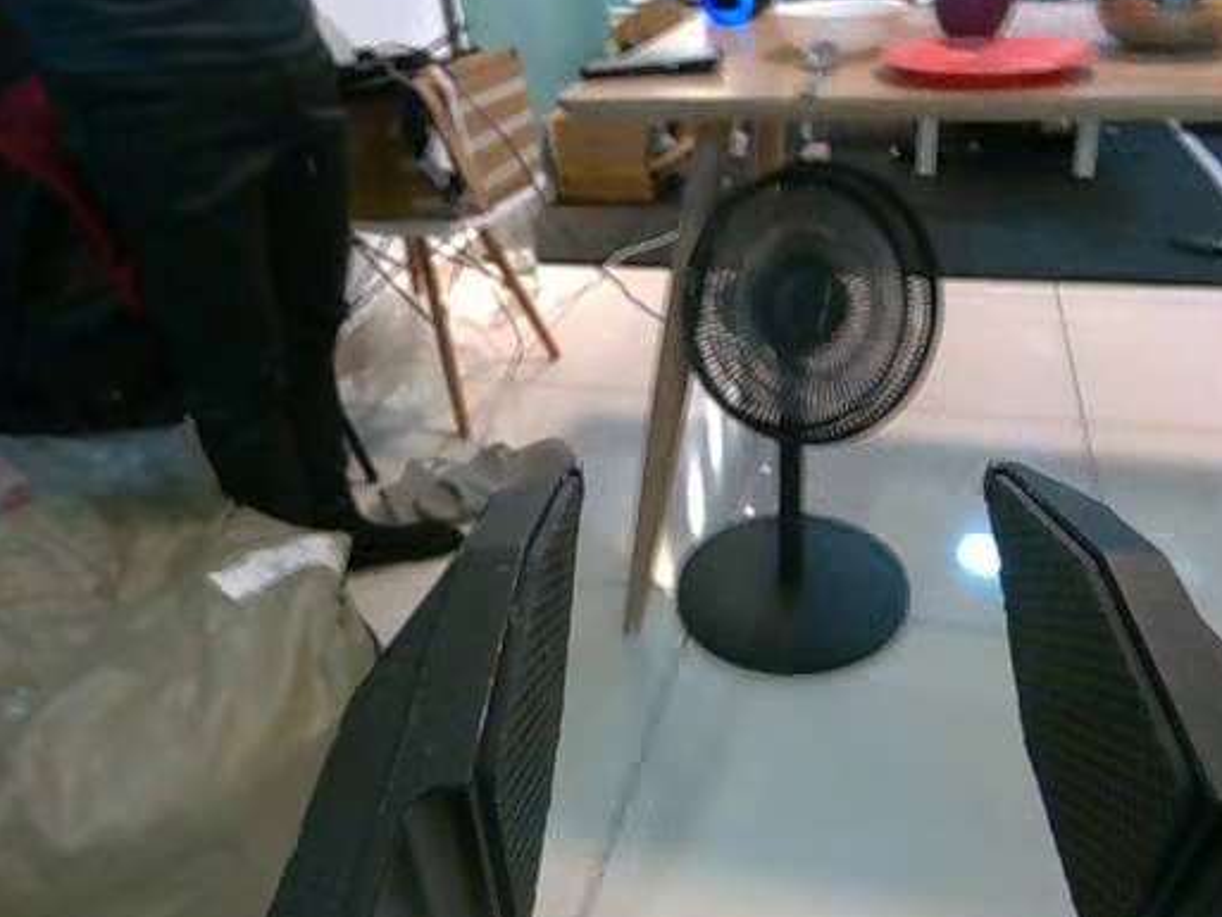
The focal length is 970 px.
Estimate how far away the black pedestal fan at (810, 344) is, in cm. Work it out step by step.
Real span ≈ 58.9 cm
Endpoints: (805, 673), (813, 163)
Span in pixels = √((813 − 805)² + (673 − 163)²) = 510 px
Distance from the camera = focal length × real span ÷ span in pixels = 970 × 58.9 ÷ 510 = 112.0 cm
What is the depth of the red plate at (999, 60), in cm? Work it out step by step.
Real span ≈ 18.9 cm
Endpoints: (882, 60), (1089, 60)
Span in pixels = 1089 − 882 = 207 px
Distance from the camera = focal length × real span ÷ span in pixels = 970 × 18.9 ÷ 207 = 88.6 cm
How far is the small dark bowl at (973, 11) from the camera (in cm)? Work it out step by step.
Real span ≈ 7.3 cm
Endpoints: (937, 15), (1011, 8)
Span in pixels = √((1011 − 937)² + (15 − 8)²) = 74 px
Distance from the camera = focal length × real span ÷ span in pixels = 970 × 7.3 ÷ 74 = 95.7 cm
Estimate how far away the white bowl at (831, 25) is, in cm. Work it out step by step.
Real span ≈ 14.2 cm
Endpoints: (775, 25), (903, 25)
Span in pixels = 903 − 775 = 128 px
Distance from the camera = focal length × real span ÷ span in pixels = 970 × 14.2 ÷ 128 = 107.6 cm
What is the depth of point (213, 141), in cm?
95.8
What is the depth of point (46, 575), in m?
0.914
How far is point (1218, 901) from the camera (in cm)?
6.8
